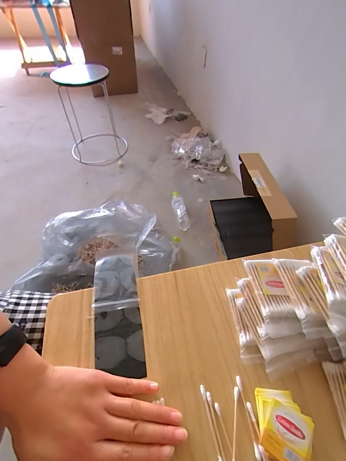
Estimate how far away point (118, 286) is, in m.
0.344
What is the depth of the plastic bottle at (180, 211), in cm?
113.1
